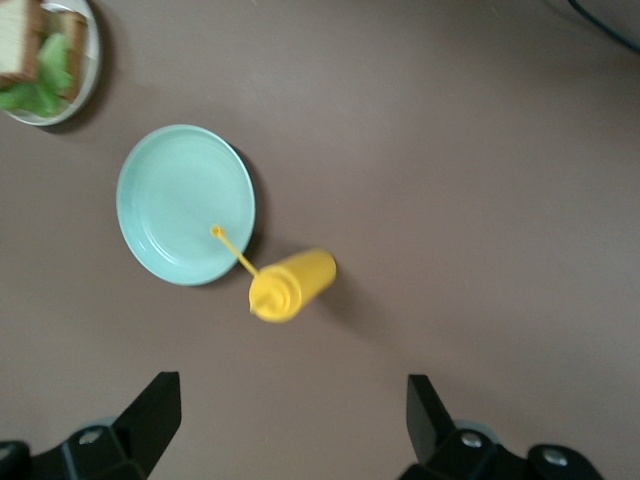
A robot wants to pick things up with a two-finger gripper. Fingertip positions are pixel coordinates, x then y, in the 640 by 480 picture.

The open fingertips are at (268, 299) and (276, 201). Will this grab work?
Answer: No

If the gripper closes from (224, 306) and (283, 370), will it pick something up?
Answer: No

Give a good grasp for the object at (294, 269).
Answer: [[265, 253], [303, 322]]

